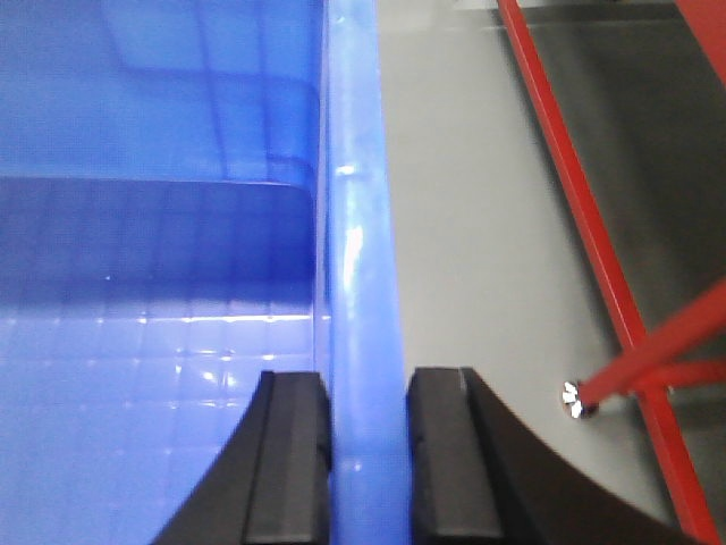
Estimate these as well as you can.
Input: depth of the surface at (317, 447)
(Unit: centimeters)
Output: 9.1cm
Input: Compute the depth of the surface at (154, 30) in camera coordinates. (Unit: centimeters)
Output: 23.8cm
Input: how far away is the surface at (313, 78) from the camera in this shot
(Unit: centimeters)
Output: 25.7cm
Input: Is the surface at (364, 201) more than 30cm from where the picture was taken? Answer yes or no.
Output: No
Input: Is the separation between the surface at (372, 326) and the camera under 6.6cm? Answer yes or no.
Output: No
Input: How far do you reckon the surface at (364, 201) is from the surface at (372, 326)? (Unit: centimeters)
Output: 4.0cm
